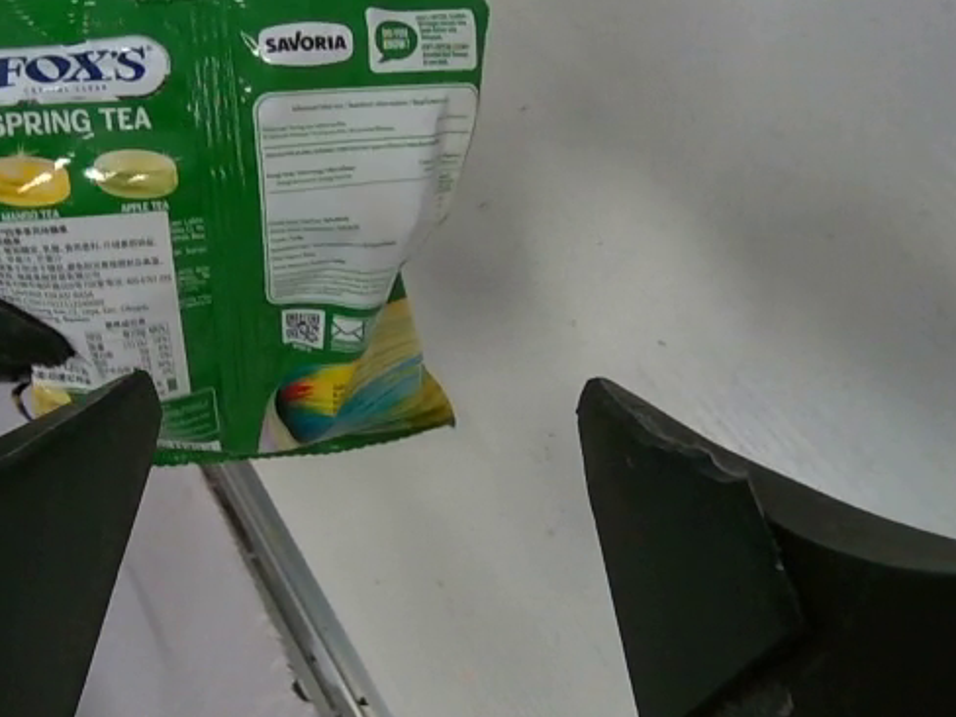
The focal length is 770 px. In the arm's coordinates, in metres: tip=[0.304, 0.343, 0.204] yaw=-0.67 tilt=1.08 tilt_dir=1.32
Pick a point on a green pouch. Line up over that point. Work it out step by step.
Green pouch: at (210, 134)
Going straight down, the gripper lands at: (669, 373)
Gap right in the picture ≈ -0.046 m
Gap up in the picture ≈ 0.058 m
Picture right, in the arm's axes = (cos(yaw), sin(yaw)) = (cos(-0.67), sin(-0.67)) = (0.784, -0.621)
Picture up, in the arm's axes = (-sin(yaw), cos(yaw)) = (0.621, 0.784)
Move = gap right × picture right + gap up × picture up = -0.046 × (0.784, -0.621) + 0.058 × (0.621, 0.784) = (0.000, 0.074) m
New position = tip + move = (0.304, 0.343) + (0.000, 0.074) = (0.304, 0.417) m
Distance to move = √(0.000² + 0.074²) = 0.074 m
Lined up before moving (within 0.02 m)? 0.074 ≥ 0.02, so no
